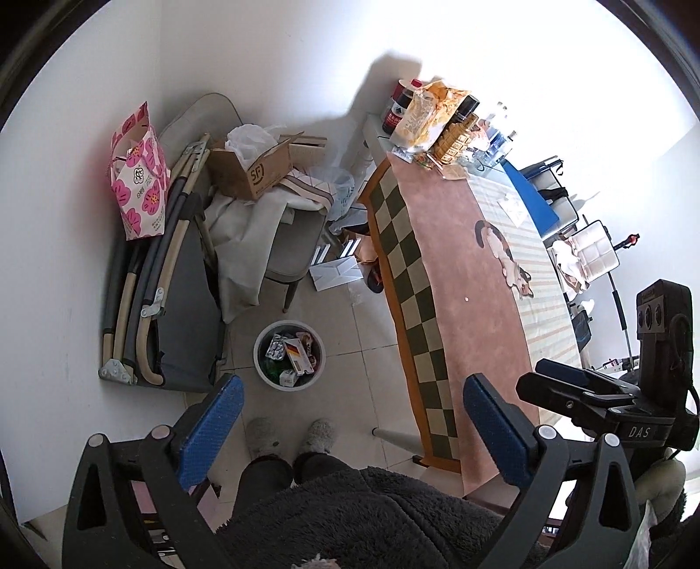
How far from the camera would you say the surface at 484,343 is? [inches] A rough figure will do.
23 inches.

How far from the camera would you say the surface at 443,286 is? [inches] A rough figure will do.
24 inches.

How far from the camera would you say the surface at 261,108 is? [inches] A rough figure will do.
27 inches.

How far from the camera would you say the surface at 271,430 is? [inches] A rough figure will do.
37 inches.

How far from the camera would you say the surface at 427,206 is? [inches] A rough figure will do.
27 inches.

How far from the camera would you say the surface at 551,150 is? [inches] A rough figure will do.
40 inches.

